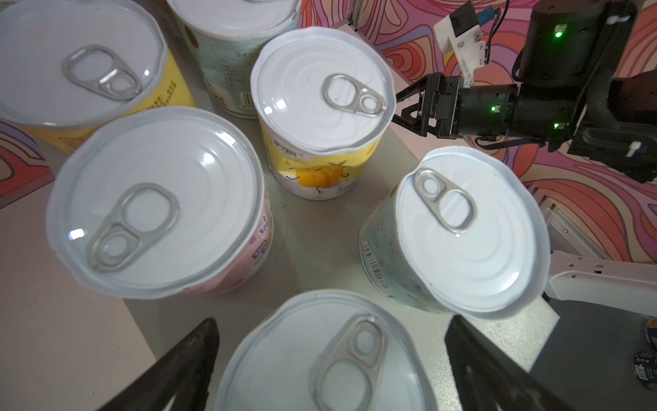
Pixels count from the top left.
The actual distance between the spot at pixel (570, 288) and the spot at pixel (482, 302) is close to 415 millimetres.
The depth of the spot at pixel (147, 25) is 114 millimetres.
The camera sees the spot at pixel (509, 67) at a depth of 528 millimetres.
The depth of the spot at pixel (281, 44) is 123 millimetres.
